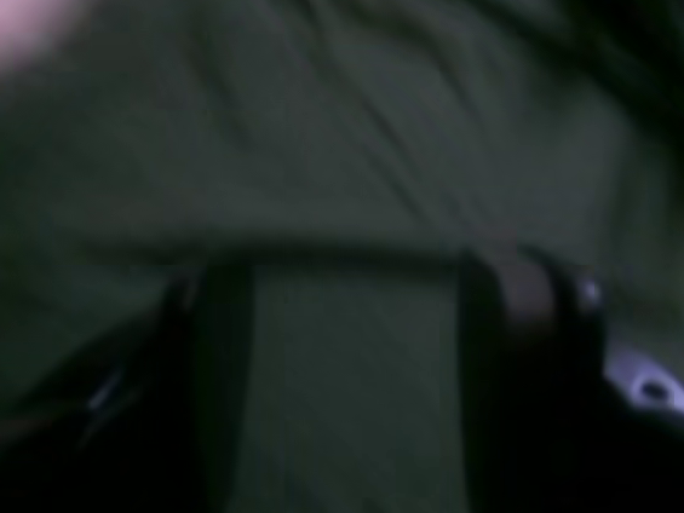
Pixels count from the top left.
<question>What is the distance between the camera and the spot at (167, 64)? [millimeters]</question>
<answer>235</answer>
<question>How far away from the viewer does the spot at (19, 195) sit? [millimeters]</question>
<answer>198</answer>
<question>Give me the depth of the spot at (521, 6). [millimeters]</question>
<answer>324</answer>
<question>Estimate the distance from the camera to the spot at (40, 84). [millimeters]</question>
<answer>215</answer>
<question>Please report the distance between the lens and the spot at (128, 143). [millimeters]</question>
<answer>218</answer>
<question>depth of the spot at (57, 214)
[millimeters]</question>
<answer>199</answer>
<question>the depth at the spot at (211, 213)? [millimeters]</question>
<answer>219</answer>
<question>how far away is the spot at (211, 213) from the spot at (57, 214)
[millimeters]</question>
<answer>45</answer>
